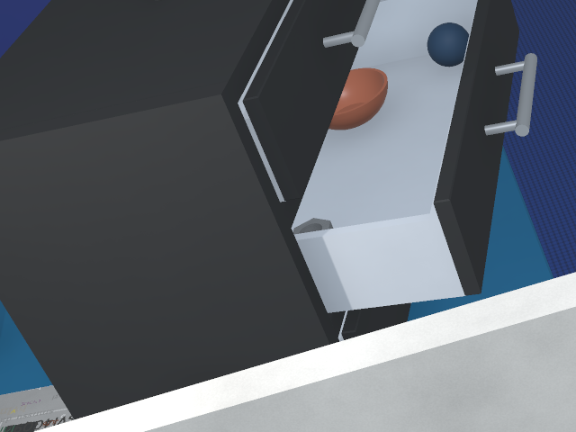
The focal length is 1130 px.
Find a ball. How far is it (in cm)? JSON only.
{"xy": [447, 44], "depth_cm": 108.3}
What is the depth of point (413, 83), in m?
1.112
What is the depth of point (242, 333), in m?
0.854
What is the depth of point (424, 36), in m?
1.141
